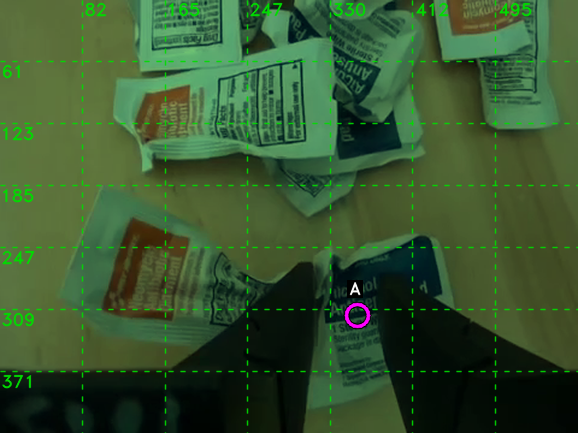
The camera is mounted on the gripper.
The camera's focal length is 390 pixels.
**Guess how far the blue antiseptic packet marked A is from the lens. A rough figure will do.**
0.11 metres from the camera.

